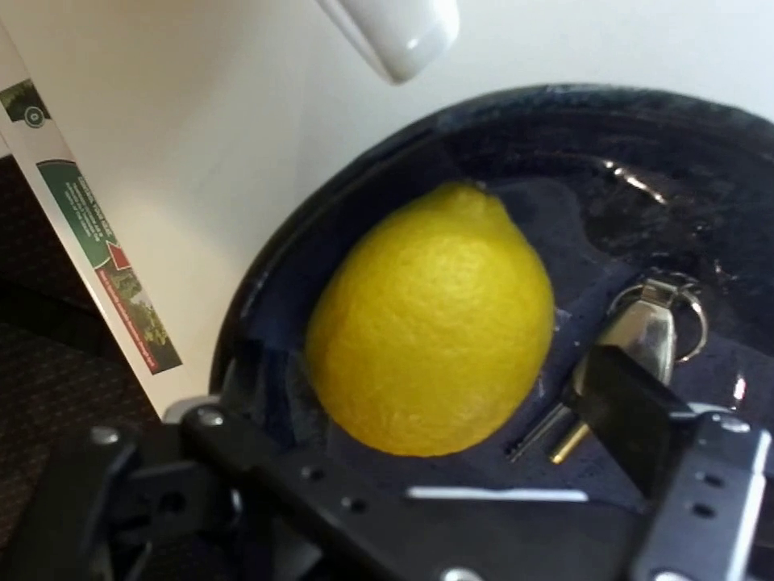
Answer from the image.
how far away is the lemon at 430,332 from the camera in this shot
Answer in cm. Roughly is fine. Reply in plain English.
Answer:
The estimated depth of the lemon at 430,332 from the camera is 13 centimeters.
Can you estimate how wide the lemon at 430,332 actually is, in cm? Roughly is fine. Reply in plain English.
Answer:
The real width of the lemon at 430,332 is roughly 7 centimeters.
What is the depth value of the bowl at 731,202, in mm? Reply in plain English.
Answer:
Relative to the camera, the bowl at 731,202 sits at a depth of 153 millimeters.
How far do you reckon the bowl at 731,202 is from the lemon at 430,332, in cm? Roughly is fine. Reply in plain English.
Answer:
The straight-line distance between the bowl at 731,202 and the lemon at 430,332 is 9 centimeters.
